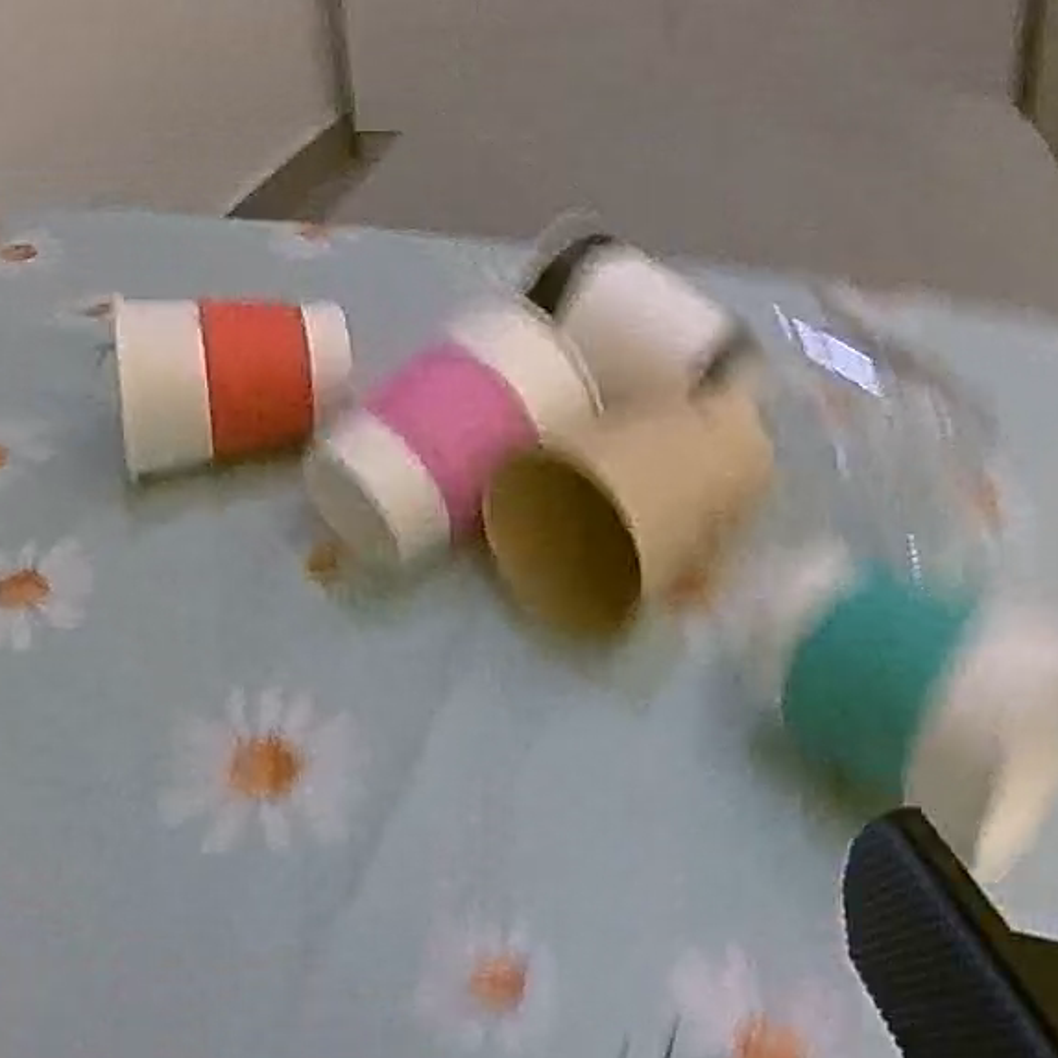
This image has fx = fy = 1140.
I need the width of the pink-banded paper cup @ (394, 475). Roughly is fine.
Roughly 51 mm

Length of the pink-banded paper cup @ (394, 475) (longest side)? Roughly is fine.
Roughly 105 mm

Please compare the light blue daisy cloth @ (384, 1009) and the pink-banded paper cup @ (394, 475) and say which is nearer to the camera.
The light blue daisy cloth

